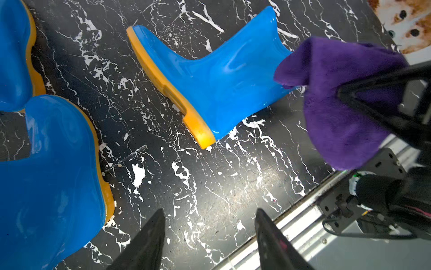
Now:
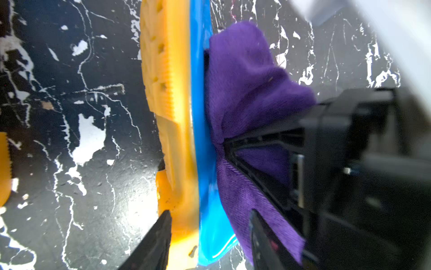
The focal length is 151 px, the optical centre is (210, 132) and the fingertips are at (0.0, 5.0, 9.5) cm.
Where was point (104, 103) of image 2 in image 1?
[140, 155]
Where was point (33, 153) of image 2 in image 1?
[119, 187]
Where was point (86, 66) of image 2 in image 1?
[130, 142]
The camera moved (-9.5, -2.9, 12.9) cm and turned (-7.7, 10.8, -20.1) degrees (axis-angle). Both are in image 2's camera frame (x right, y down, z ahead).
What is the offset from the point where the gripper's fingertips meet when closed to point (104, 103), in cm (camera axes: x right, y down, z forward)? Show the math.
Match in image 1: (140, 155)
Lens distortion: small
Corrected for the turn = (140, 155) rotated by (7.7, -10.8, 20.1) degrees = (102, 103)
Disparity in x = 102 - 104 = -2 px, too small to triangulate
Depth by eye ~ 13.6 cm
Right of the camera ~ -9.6 cm
Down from the camera ~ -2.4 cm
From the fingertips = (right, down, depth) - fingertips = (-9.6, -2.4, 13.6) - (0.0, 5.0, 9.5) = (-9.6, -7.4, 4.1) cm
Is that point where the fingertips would close? no
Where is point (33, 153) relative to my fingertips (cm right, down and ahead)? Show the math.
Match in image 1: (119, 187)
Lens distortion: small
Corrected for the turn = (119, 187) rotated by (7.7, -10.8, 20.1) degrees = (66, 128)
Disparity in x = 66 - 33 = 33 px
Pixels from centre = 66 - 210 = -144 px
Depth = (focal length * move right - pixels from centre * move ahead) / disparity = (151 * (-9.5) - (-144) * 12.9) / 33 = (-1434.5 - (-1857.6)) / 33 = 423.1 / 33 = 12.8 cm
Right of the camera ~ -15.2 cm
Down from the camera ~ 1.7 cm
From the fingertips = (right, down, depth) - fingertips = (-15.2, 1.7, 12.8) - (0.0, 5.0, 9.5) = (-15.2, -3.3, 3.3) cm
Is that point where the fingertips would close? no
